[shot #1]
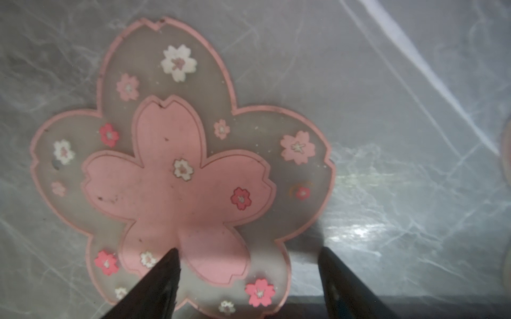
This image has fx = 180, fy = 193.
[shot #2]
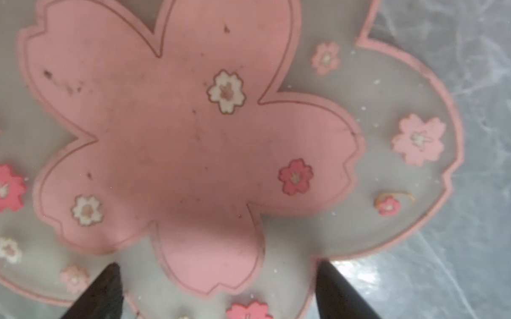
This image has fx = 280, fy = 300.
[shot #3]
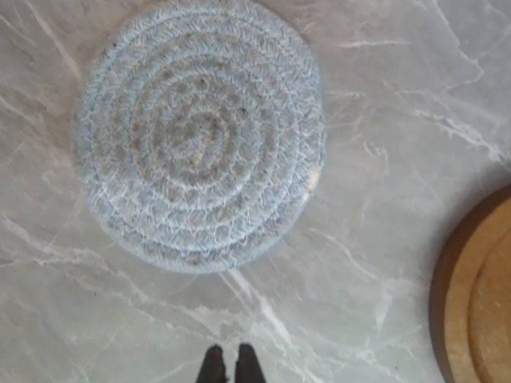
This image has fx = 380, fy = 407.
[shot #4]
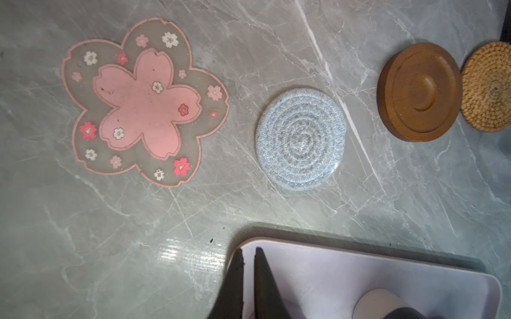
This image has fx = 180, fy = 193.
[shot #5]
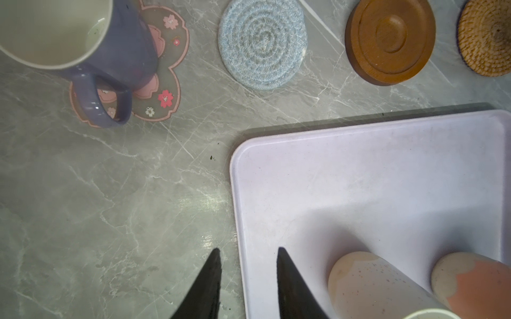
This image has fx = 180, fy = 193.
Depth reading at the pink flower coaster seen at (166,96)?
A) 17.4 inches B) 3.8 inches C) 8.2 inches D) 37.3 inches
C)
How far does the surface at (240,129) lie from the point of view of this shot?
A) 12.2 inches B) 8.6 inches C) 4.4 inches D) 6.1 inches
B)
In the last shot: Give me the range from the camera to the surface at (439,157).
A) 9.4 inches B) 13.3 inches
A)
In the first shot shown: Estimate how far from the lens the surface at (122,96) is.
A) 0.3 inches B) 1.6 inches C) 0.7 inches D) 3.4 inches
D)
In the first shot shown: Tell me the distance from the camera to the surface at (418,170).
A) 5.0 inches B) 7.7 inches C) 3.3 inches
C)
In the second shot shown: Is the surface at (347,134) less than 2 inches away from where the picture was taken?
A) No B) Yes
A)
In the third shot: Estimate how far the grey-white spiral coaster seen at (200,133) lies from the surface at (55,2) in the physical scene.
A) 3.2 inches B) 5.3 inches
A)
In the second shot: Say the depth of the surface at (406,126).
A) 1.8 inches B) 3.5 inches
B)
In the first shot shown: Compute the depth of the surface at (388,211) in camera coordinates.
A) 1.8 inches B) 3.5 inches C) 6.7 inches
B)
